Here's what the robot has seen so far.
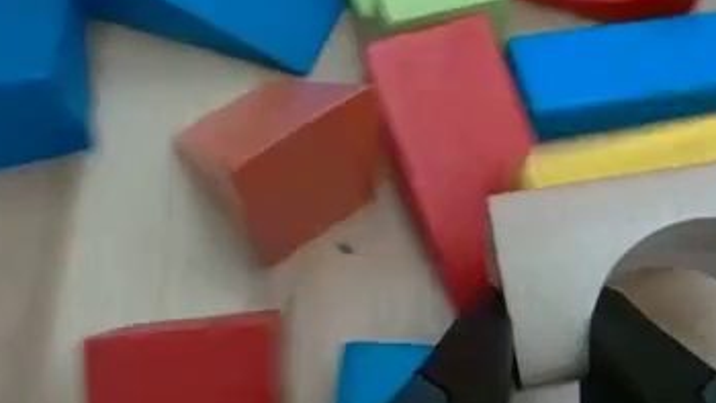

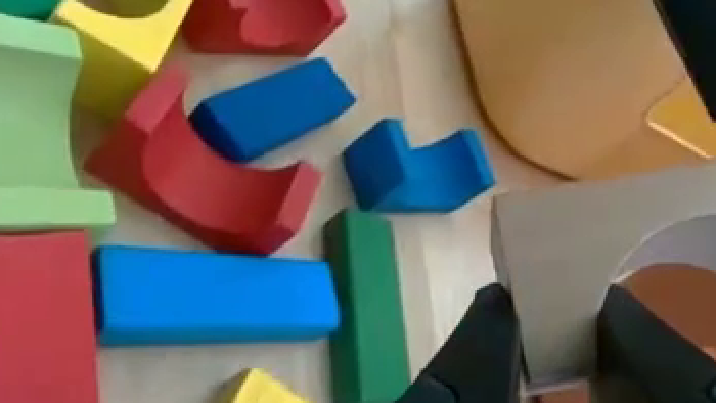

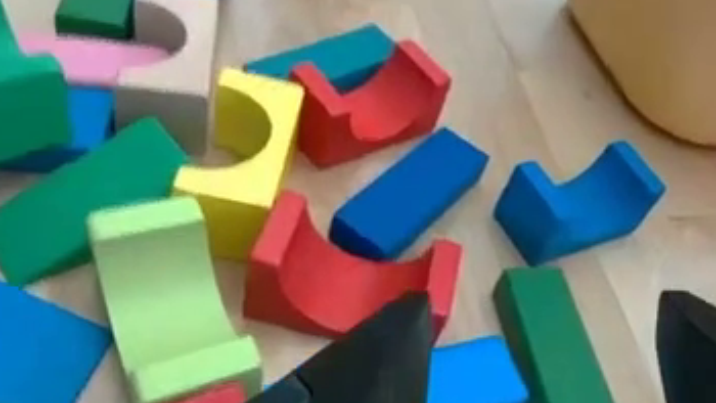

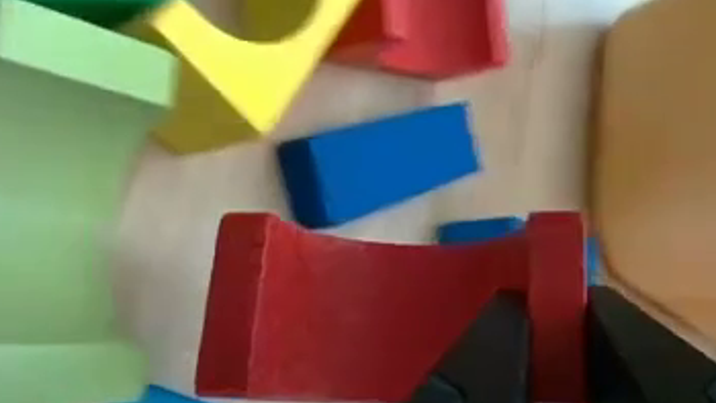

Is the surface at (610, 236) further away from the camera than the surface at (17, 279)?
Yes
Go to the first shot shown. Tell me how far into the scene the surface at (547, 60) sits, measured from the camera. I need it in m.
0.154m
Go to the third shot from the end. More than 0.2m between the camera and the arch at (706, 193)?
No
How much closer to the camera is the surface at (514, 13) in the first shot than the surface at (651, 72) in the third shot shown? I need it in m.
0.125m
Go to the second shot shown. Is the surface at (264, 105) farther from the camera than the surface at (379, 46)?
No
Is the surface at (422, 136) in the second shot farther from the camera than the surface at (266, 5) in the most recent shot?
Yes
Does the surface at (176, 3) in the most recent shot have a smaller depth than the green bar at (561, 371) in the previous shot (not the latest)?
Yes
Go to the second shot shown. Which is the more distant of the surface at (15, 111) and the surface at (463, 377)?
The surface at (15, 111)
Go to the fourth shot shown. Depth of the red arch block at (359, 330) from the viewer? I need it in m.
0.113m
